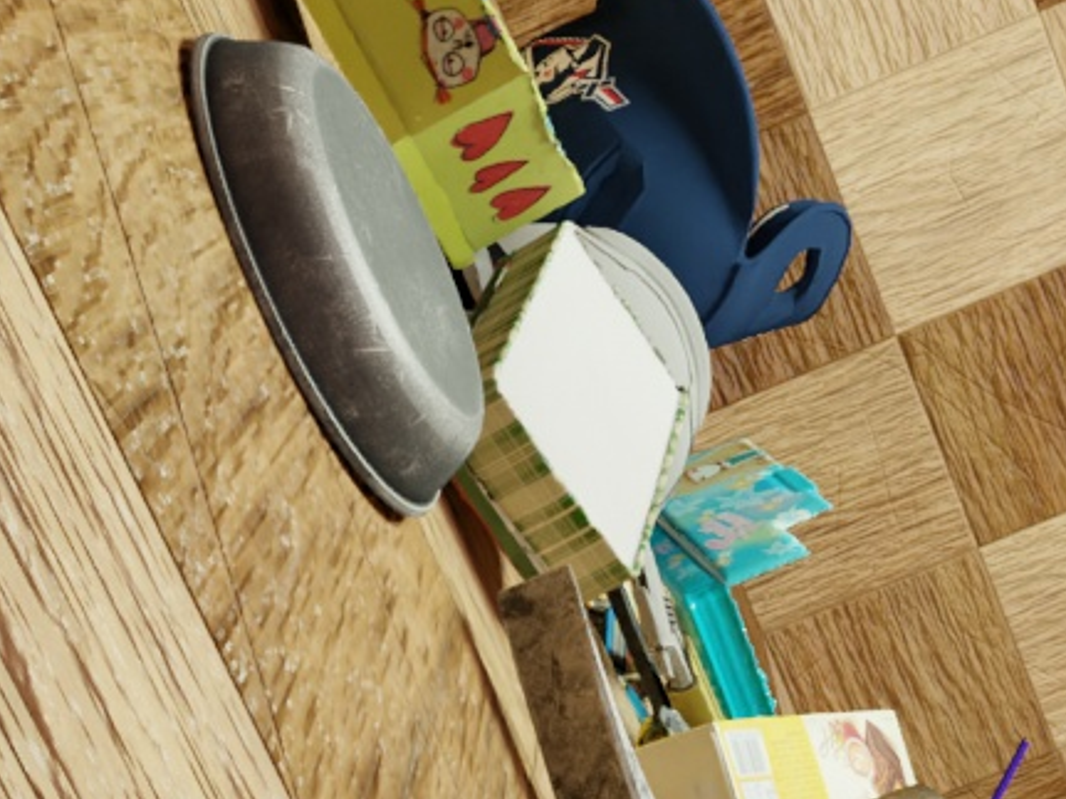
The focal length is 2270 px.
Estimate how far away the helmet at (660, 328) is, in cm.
131.2
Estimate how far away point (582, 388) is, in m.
1.01
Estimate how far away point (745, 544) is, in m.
1.34
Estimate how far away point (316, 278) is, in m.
0.88
